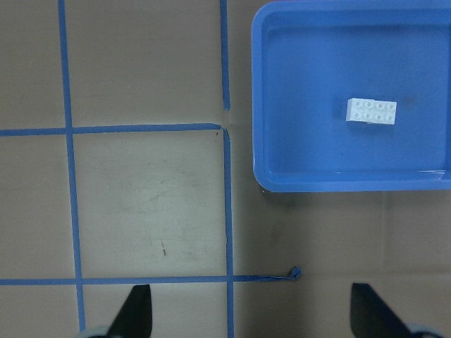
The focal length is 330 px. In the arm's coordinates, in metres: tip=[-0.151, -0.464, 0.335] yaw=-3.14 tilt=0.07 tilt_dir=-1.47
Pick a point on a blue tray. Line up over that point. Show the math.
Blue tray: at (323, 53)
Where the gripper would land: (238, 196)
Error right in the image ≈ 0.128 m
Error up in the image ≈ 0.212 m
Image right, in the arm's axes = (cos(yaw), sin(yaw)) = (cos(-3.14), sin(-3.14)) = (-1.000, -0.002)
Image up, in the arm's axes = (-sin(yaw), cos(yaw)) = (0.002, -1.000)
Move = error right * image right + error up * image up = 0.128 * (-1.000, -0.002) + 0.212 * (0.002, -1.000) = (-0.128, -0.212) m
New position = tip + move = (-0.151, -0.464) + (-0.128, -0.212) = (-0.279, -0.676) m
Length of the move = sqrt((-0.128)^2 + (-0.212)^2) = 0.248 m
Lined up to begin with (within 0.02 m)? 0.248 >= 0.02, so no
